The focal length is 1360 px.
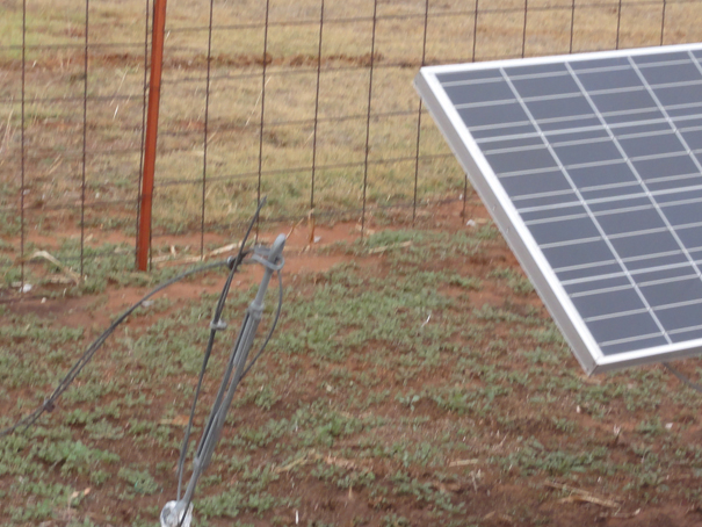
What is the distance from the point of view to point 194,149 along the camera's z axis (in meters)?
8.69

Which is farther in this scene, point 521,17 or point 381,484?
point 521,17

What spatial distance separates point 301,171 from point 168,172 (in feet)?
2.63

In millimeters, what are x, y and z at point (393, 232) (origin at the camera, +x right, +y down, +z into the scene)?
(234, -167, 7404)

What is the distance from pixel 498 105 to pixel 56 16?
8.20 m

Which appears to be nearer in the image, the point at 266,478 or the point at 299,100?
the point at 266,478

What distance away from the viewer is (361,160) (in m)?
8.63

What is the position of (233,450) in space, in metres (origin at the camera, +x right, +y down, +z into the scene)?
(-0.44, 0.71, 5.11)

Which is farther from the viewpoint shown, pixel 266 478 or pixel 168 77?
pixel 168 77

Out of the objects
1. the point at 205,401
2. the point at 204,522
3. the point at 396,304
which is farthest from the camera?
the point at 396,304

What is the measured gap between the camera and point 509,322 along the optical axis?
642cm

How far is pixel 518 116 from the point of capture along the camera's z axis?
3.89 metres

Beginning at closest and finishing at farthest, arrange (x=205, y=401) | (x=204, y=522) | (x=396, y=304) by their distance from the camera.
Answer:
(x=204, y=522) < (x=205, y=401) < (x=396, y=304)

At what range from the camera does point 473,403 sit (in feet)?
18.3

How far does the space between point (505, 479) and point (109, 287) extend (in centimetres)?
241

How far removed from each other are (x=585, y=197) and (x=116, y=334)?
2892 mm

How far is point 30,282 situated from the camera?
653 cm

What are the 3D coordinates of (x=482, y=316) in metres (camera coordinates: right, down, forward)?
(0.62, 0.25, 6.44)

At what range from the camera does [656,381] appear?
592cm

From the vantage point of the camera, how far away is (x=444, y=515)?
4.75 m

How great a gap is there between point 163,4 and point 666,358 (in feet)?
12.6

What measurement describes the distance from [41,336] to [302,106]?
4.05m

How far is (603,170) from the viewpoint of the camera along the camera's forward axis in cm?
386
